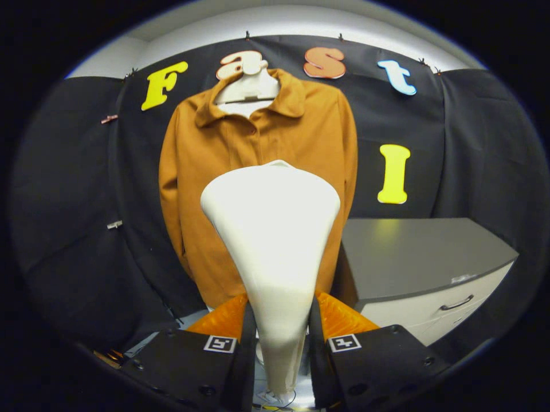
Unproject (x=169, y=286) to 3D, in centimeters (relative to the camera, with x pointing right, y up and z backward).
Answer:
(-69.4, -58.4, -96.7)

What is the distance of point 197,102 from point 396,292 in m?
0.555

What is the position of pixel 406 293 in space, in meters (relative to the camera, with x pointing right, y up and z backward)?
(0.190, -0.144, -0.193)

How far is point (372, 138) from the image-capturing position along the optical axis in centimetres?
69.2

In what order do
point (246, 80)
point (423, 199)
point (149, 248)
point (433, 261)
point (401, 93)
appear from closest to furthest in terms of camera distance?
point (433, 261) → point (246, 80) → point (401, 93) → point (423, 199) → point (149, 248)

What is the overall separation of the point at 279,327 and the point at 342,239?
1.016 ft

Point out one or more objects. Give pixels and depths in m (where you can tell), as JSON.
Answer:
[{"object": "jacket", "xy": [211, 166], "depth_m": 0.352}, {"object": "mannequin bust", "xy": [247, 86], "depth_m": 0.326}, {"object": "garment steamer", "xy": [272, 229]}, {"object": "cabinet", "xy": [422, 257], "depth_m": 0.263}]

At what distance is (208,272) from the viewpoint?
15.24 inches

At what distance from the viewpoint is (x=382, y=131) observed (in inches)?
26.49

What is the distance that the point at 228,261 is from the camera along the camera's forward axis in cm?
37.3

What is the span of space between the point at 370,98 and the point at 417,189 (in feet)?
1.814

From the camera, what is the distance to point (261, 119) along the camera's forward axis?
12.62 inches

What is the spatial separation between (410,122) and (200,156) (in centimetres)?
90.5

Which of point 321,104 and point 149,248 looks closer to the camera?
point 321,104

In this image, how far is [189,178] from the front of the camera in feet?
1.171

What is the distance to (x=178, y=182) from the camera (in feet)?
1.203

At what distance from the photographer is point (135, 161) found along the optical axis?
735 millimetres

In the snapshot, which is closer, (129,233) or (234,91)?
(234,91)
